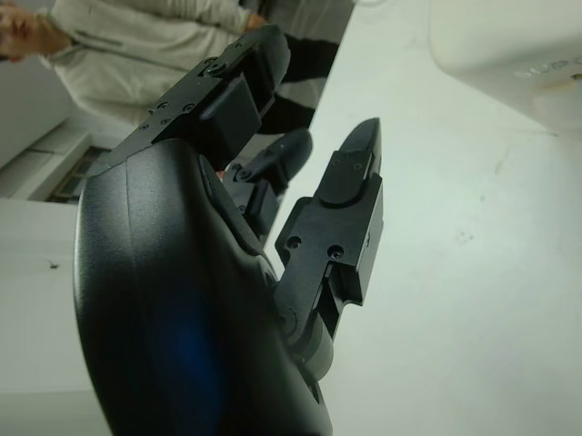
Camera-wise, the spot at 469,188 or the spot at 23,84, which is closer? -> spot at 469,188
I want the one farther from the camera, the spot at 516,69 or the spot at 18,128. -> spot at 18,128
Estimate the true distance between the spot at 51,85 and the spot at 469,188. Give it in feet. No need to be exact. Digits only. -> 14
